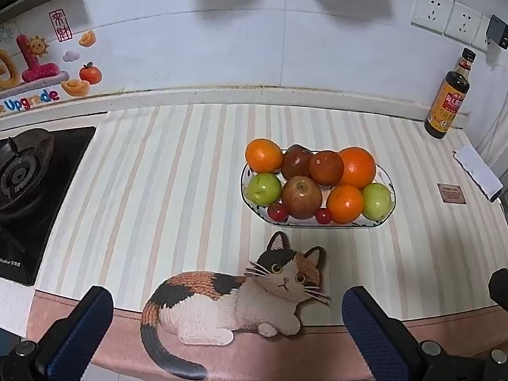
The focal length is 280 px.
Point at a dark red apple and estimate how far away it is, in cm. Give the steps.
Position in the image: (301, 195)
Edge pixels: (290, 179), (314, 214)
Apparent size = √((314 − 290)² + (214 − 179)²) = 42 px
Physical size ≈ 6.6 cm
Distance = focal length × physical size / apparent size = 280 × 6.6 / 42 = 44.0 cm
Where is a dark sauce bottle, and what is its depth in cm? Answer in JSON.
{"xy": [454, 88], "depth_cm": 42.8}
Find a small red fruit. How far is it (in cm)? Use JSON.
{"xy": [278, 212], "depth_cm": 42.5}
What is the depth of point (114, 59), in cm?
54.4
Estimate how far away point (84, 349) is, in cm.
8.2
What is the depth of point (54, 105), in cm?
64.4
